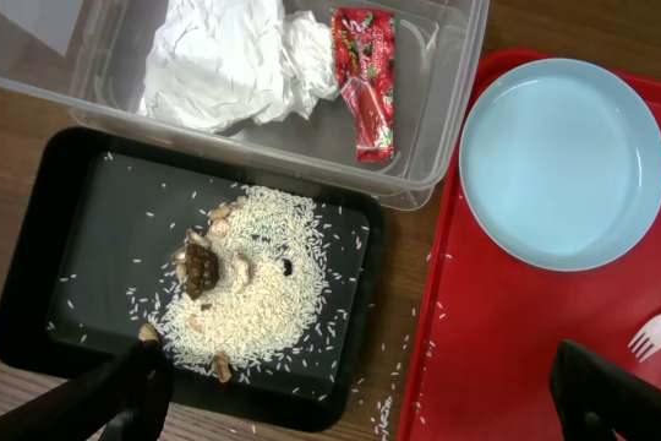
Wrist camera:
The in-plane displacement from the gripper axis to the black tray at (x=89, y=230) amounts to 9.1 in left and 3.2 in down.
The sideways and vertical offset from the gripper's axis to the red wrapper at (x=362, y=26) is 0.0 in right and 2.9 in up.
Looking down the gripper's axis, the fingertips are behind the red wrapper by 12.2 in.
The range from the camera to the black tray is 13.2 in.
